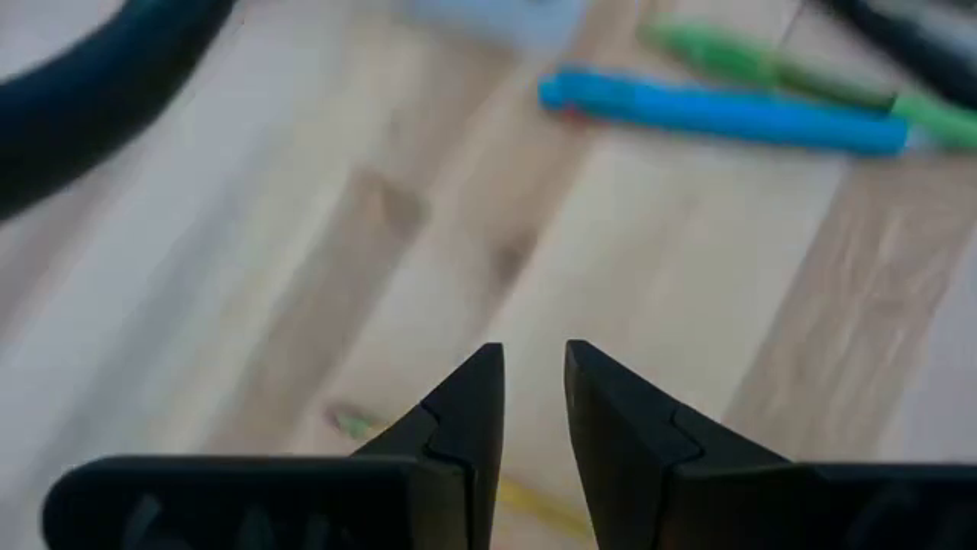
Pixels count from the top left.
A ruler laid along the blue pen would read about 136 mm.
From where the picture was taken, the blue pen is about 183 mm away.
